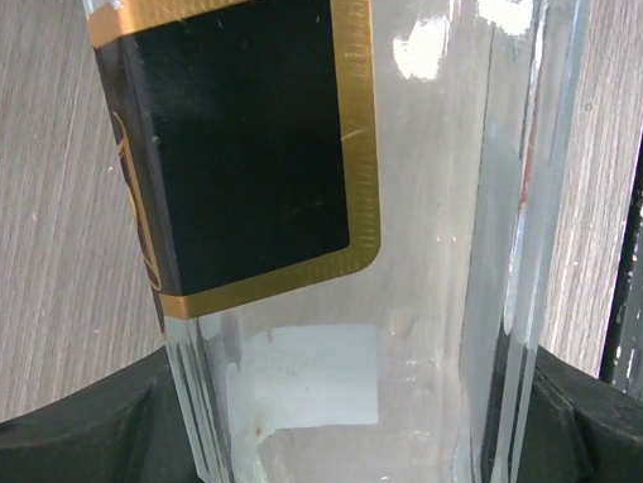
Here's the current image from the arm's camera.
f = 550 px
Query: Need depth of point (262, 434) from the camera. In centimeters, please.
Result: I'd say 9.0 cm.
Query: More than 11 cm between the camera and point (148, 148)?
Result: nope
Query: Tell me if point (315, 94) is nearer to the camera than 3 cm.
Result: nope
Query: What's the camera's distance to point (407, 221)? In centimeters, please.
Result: Roughly 7.5 cm from the viewpoint.
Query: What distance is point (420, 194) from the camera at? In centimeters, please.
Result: Maybe 7.4 cm.
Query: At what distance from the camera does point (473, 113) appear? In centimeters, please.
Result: About 7.1 cm.
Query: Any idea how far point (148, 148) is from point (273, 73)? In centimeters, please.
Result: That's roughly 1.9 cm.
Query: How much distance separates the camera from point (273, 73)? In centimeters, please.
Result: Point (273, 73) sits about 6.7 cm away.
